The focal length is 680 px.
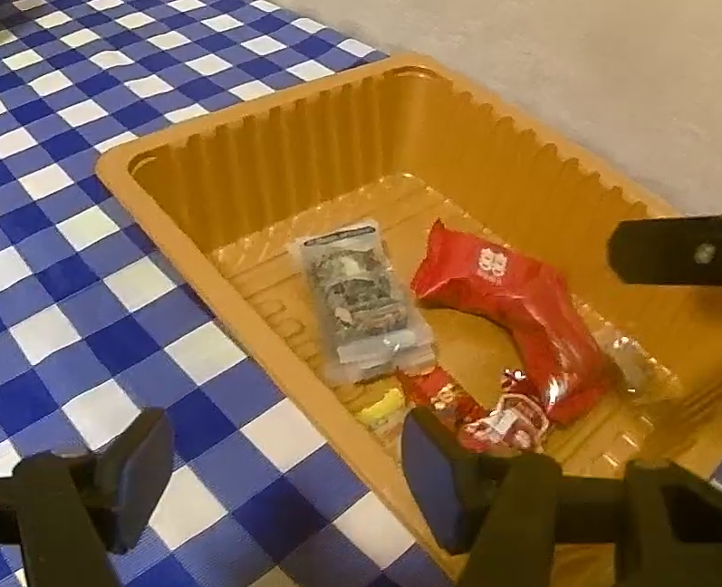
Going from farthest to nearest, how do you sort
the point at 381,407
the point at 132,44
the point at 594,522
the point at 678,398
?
the point at 132,44, the point at 678,398, the point at 381,407, the point at 594,522

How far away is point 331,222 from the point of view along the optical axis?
36.7cm

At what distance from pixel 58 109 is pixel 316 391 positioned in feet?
1.073

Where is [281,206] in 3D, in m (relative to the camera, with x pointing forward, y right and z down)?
(0.358, -0.043, -0.046)

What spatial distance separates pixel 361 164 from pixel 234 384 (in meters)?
0.159

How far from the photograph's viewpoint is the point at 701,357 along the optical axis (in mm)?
302

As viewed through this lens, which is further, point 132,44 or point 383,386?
point 132,44

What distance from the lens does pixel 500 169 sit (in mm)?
363

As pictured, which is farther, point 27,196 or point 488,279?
point 27,196

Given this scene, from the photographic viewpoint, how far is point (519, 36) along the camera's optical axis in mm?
438

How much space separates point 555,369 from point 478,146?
0.482 ft

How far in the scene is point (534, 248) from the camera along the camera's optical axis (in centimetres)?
36.1

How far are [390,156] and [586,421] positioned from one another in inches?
7.69

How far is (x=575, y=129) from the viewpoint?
44.5 centimetres

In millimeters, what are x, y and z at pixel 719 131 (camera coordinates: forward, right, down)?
(373, 228, -97)

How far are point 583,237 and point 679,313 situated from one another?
64 mm

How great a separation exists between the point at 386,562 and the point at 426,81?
26.5 cm

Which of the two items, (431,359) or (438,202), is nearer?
(431,359)

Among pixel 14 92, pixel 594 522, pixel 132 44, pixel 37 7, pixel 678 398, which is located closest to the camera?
pixel 594 522

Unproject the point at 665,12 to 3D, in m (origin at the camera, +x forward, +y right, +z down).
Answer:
(0.358, 0.191, -0.167)

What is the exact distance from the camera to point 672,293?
0.309 metres

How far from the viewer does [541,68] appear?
1.441 ft

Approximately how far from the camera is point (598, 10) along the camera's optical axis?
0.388 m
